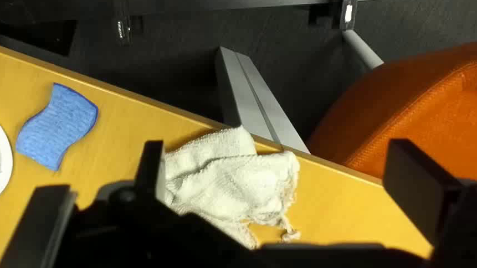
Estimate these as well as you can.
[request] To get the white cloth at (x=232, y=179) over to the blue sponge, would it have to go right or left in the image?
A: right B: left
[reply] B: left
[request] Within the camera frame, is the blue sponge situated up or down from the white cloth at (x=232, y=179)?
A: up B: down
[reply] A: up
[request] Is the blue sponge too wide to fit between gripper fingers opened all the way to 1.2 inches?
A: Yes B: No
[reply] A: Yes
